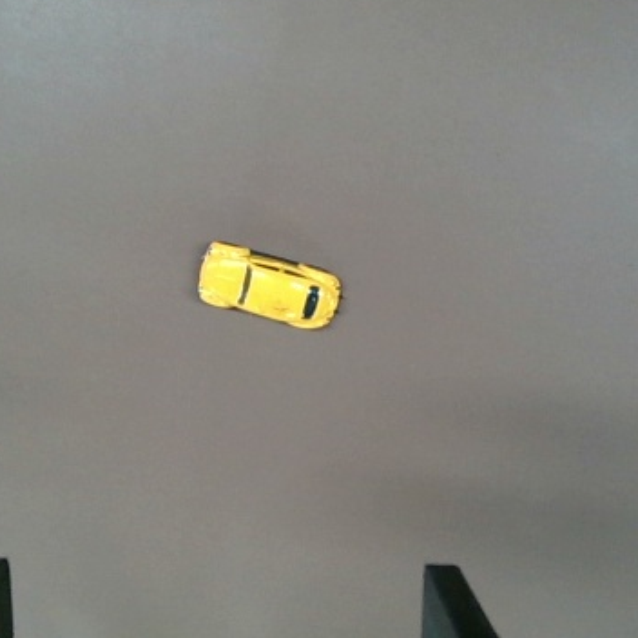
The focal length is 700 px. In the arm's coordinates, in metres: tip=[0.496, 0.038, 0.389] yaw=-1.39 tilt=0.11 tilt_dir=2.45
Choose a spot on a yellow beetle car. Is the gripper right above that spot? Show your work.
Yellow beetle car: at (298, 294)
Going straight down, the gripper lands at: (292, 311)
Error right in the image ≈ 0.004 m
Error up in the image ≈ 0.013 m
Image right, in the arm's axes = (cos(yaw), sin(yaw)) = (cos(-1.39), sin(-1.39)) = (0.180, -0.984)
Image up, in the arm's axes = (-sin(yaw), cos(yaw)) = (0.984, 0.180)
Move = error right * image right + error up * image up = 0.004 * (0.180, -0.984) + 0.013 * (0.984, 0.180) = (0.014, -0.002) m
New position = tip + move = (0.496, 0.038) + (0.014, -0.002) = (0.510, 0.036) m
Length of the move = sqrt(0.014^2 + (-0.002)^2) = 0.014 m
Lined up (within 0.02 m)? 0.014 < 0.02, so yes
